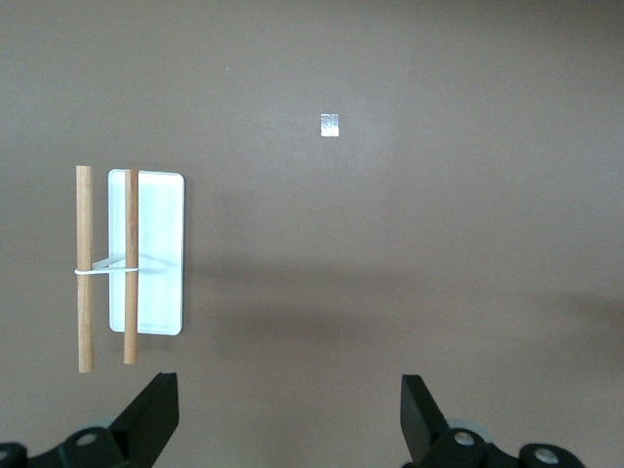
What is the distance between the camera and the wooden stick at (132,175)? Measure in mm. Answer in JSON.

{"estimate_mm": 437}

